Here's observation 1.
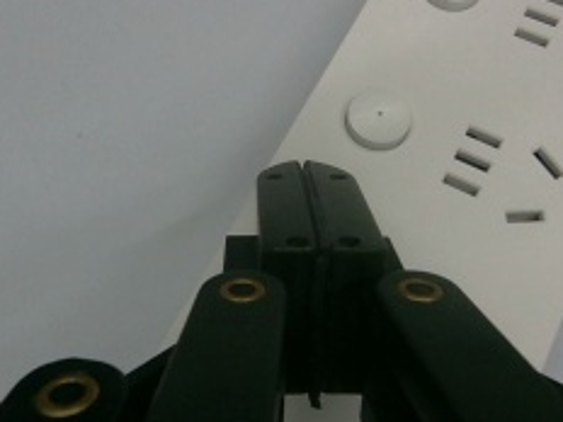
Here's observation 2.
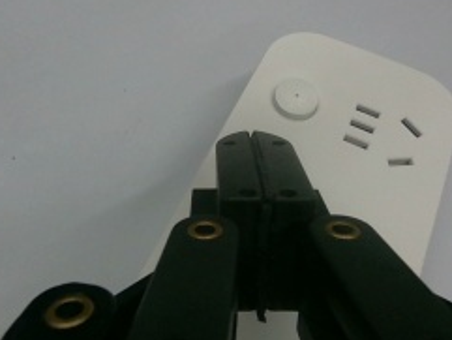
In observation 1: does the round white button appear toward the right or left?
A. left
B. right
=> B. right
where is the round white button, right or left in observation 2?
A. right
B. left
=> A. right
